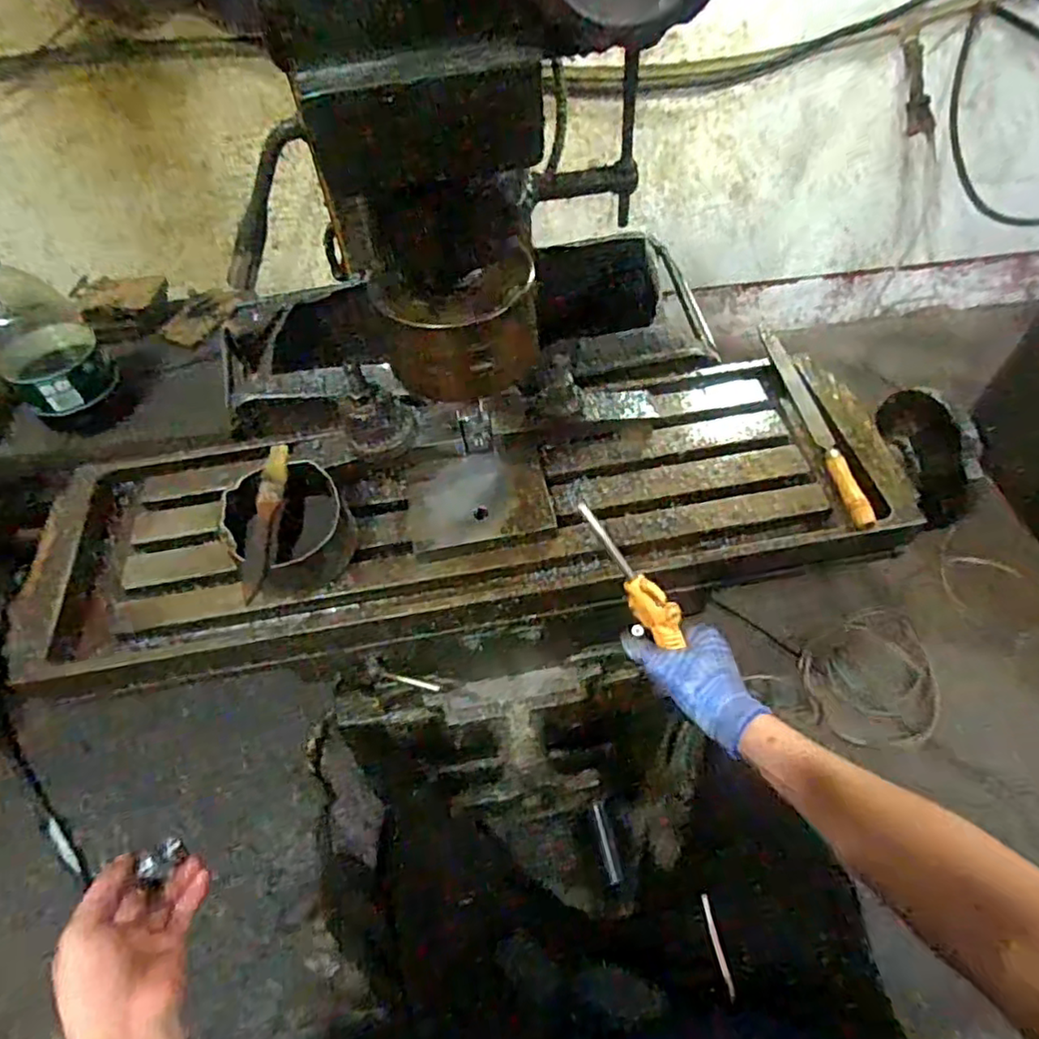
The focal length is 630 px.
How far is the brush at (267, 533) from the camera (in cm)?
52.7
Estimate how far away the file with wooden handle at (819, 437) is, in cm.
62.9
